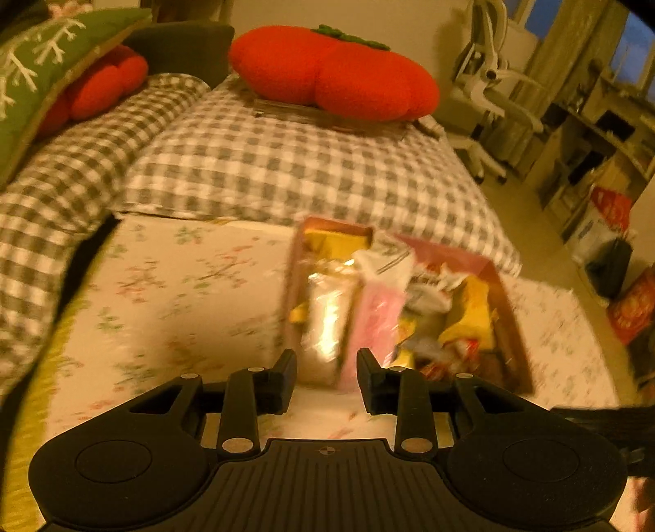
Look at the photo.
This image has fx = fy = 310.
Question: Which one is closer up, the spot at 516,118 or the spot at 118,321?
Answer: the spot at 118,321

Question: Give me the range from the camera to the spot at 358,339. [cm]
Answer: 23.3 cm

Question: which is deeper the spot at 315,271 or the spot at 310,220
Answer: the spot at 310,220

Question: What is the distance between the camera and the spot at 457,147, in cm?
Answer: 157.3 cm

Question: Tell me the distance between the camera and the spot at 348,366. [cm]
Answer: 22.6 cm

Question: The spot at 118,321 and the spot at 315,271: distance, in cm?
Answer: 19.4 cm

